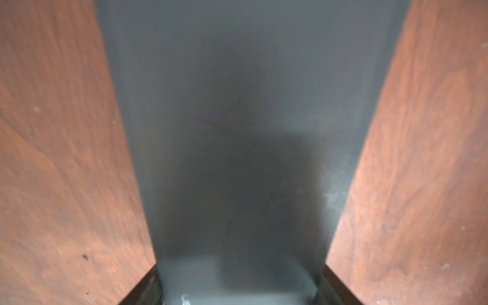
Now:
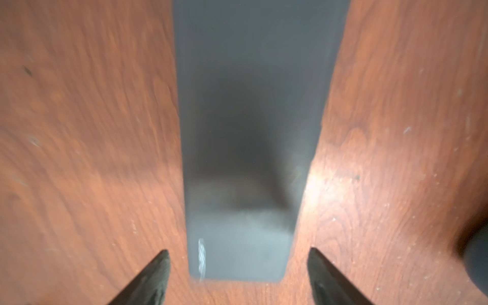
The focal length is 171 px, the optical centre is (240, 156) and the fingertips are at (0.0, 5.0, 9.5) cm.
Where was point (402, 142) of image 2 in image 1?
[440, 274]
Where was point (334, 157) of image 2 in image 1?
[373, 289]
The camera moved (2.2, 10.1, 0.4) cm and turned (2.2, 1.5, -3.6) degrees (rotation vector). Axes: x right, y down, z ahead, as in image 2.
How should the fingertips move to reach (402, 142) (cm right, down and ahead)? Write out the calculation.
Match in image 1: (440, 274)
Lens distortion: small
Corrected for the turn = (440, 274) rotated by (-2.2, -1.5, 3.6) degrees = (427, 293)
Parallax in y = 293 - 142 = 151 px
Pixels from centre = 293 - 156 = 137 px
Depth = (focal length · move down - pixels from centre · move ahead) / parallax = (171 · 10.1 - 137 · 0.4) / 151 = (1727.1 - 54.8) / 151 = 1672.3 / 151 = 11.1 cm
Right of the camera = (x - centre x) · depth / focal length = (402 - 240) · 11.1 / 171 = 10.5 cm
Down from the camera = (y - centre y) · depth / focal length = (142 - 156) · 11.1 / 171 = -0.9 cm
From the fingertips = (right, down, depth) - fingertips = (10.5, -0.9, 11.1) - (0.0, 5.0, 9.5) = (10.5, -5.9, 1.6) cm
Between the fingers? no
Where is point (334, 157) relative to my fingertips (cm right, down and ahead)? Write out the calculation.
Match in image 1: (373, 289)
Lens distortion: small
Corrected for the turn = (373, 289) rotated by (-2.2, -1.5, 3.6) degrees = (361, 305)
Parallax in y = 305 - 157 = 148 px
Pixels from centre = 305 - 156 = 149 px
Depth = (focal length · move down - pixels from centre · move ahead) / parallax = (171 · 10.1 - 149 · 0.4) / 148 = (1727.1 - 59.6) / 148 = 1667.5 / 148 = 11.3 cm
Right of the camera = (x - centre x) · depth / focal length = (334 - 240) · 11.3 / 171 = 6.2 cm
Down from the camera = (y - centre y) · depth / focal length = (157 - 156) · 11.3 / 171 = 0.1 cm
From the fingertips = (right, down, depth) - fingertips = (6.2, 0.1, 11.3) - (0.0, 5.0, 9.5) = (6.2, -4.9, 1.8) cm
Between the fingers? no
